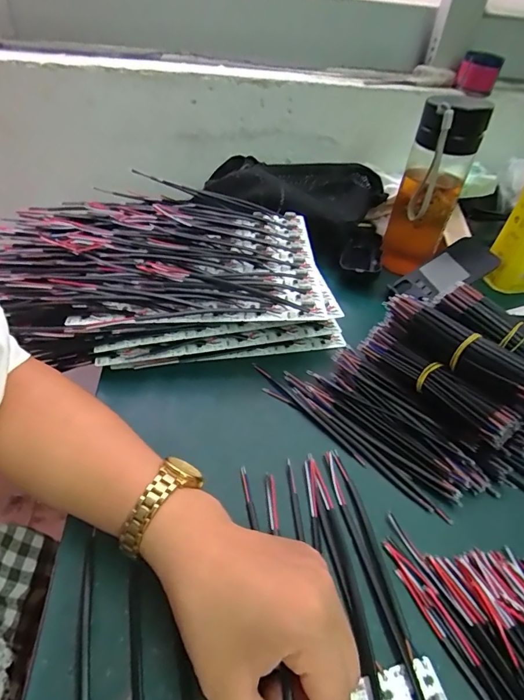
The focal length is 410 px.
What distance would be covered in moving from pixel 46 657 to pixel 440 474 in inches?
11.08

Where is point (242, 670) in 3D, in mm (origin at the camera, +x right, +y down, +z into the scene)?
(-9, 144, 185)

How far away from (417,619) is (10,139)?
0.682 metres

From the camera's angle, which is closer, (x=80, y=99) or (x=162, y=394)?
(x=162, y=394)

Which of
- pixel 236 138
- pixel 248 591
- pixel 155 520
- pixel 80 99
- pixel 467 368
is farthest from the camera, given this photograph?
pixel 236 138

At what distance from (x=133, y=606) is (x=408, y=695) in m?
0.161

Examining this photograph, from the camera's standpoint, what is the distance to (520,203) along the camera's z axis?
483 millimetres

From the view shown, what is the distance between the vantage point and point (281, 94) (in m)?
0.555

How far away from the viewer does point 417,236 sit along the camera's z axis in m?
0.553

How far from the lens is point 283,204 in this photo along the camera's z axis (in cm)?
52.1

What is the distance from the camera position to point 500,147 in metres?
0.632

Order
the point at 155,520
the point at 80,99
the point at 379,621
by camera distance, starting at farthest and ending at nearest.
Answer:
the point at 80,99 > the point at 379,621 > the point at 155,520

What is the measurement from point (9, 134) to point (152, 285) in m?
0.360

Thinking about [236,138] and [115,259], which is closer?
[115,259]

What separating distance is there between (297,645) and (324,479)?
0.143m

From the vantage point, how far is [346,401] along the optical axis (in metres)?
0.366

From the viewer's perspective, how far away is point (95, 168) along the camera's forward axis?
0.563 metres

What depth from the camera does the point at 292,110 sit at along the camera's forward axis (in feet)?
1.866

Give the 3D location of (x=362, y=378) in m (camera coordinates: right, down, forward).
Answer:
(0.095, 0.027, 0.389)

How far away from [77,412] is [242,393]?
0.476 ft

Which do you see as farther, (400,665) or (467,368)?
(467,368)

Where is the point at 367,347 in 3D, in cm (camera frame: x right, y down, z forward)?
(10.4, -0.3, 40.3)

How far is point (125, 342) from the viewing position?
0.371 meters
